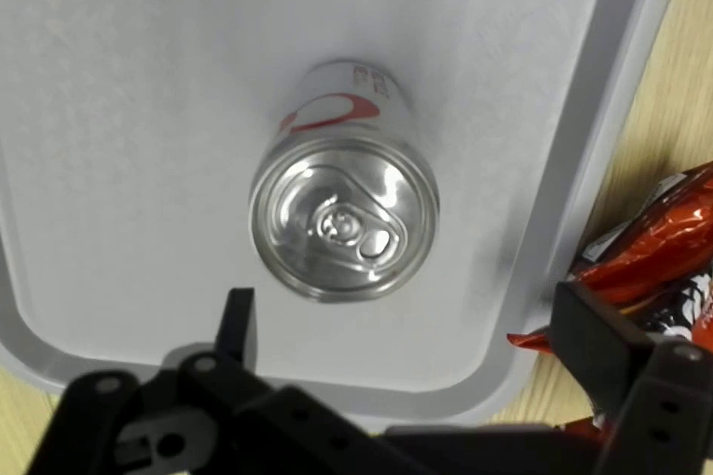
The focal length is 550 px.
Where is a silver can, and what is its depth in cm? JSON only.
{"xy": [344, 200], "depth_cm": 15.2}
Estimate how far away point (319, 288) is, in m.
0.166
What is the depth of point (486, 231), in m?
0.270
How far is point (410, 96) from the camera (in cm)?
24.1
